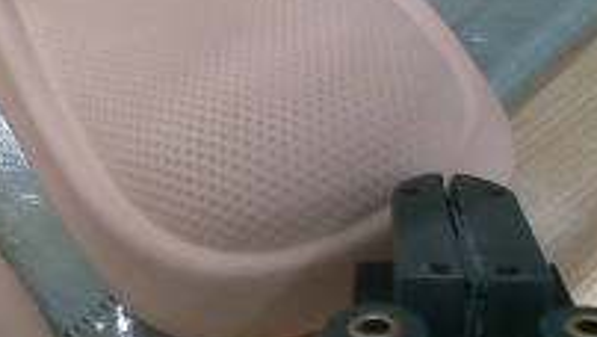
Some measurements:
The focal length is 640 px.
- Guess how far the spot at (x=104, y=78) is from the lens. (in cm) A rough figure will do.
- 13 cm
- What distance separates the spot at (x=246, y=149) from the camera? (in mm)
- 114 mm
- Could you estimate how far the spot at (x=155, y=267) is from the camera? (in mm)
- 111 mm
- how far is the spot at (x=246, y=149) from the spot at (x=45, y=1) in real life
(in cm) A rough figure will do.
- 6 cm
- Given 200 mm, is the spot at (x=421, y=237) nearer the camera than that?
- yes
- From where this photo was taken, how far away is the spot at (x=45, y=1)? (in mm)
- 149 mm
